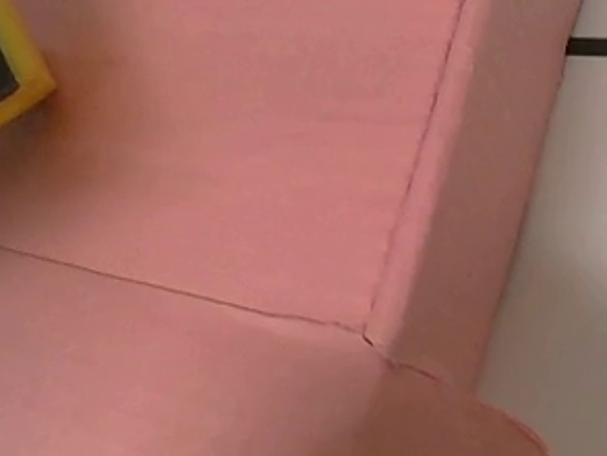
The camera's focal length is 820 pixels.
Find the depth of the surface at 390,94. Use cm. Roughly 11.8 centimeters.
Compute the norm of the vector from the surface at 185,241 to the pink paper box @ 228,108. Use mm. Roughly 23 millimeters.
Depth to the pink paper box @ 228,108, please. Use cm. Roughly 13.1 centimeters.
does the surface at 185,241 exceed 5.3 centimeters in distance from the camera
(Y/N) Y.
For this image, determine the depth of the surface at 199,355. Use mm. Roughly 115 millimeters.
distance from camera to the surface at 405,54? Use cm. Roughly 11.9 centimeters.
